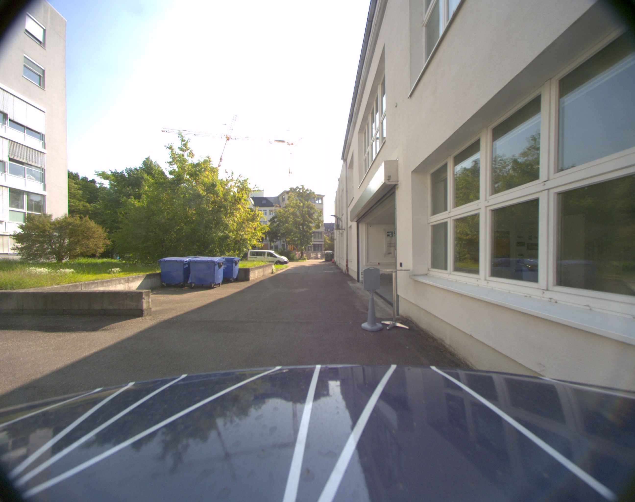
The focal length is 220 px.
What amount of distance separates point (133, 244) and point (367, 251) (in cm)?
1316

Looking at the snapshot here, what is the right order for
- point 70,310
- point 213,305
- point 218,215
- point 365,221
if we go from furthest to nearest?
point 218,215 > point 365,221 > point 213,305 > point 70,310

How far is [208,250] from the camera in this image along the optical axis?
15.6 metres

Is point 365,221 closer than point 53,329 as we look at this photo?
No

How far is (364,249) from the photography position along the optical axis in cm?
1157

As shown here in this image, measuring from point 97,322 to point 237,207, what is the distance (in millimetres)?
10745

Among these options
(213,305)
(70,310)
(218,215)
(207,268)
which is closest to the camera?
(70,310)

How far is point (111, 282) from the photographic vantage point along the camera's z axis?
803 centimetres

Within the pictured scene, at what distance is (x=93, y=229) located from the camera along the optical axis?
46.9ft

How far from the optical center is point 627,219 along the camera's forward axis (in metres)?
4.58

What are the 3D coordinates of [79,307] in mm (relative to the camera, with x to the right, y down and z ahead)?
(-5303, 1193, 4930)

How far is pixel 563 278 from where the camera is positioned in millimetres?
1931

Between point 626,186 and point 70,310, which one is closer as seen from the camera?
point 626,186

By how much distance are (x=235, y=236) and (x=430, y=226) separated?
15.3 metres

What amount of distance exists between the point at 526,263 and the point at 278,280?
11.4m

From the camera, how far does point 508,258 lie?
519cm

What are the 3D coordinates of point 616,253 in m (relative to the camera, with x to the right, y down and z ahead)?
(6.12, 0.00, 4.58)

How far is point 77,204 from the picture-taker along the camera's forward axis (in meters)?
27.5

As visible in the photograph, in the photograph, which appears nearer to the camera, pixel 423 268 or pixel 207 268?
pixel 423 268

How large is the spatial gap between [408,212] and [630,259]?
464cm

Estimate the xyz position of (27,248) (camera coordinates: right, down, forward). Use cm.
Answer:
(-1700, -30, 1302)

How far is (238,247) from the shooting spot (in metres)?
16.9

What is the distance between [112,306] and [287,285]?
23.8 ft
